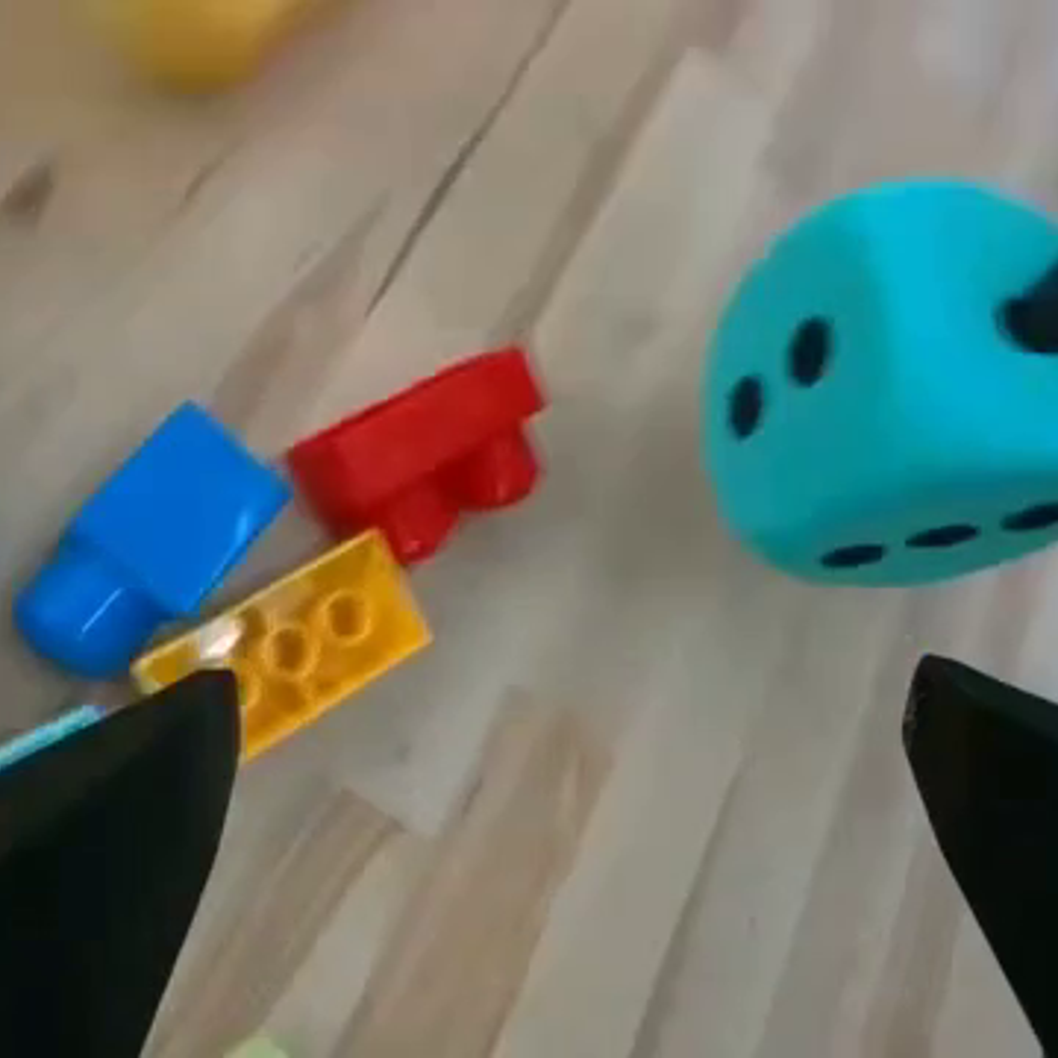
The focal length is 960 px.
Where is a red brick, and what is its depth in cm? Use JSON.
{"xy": [427, 456], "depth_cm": 23.8}
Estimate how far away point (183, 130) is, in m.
0.248
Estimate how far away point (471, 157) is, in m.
0.289
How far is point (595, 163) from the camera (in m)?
0.312
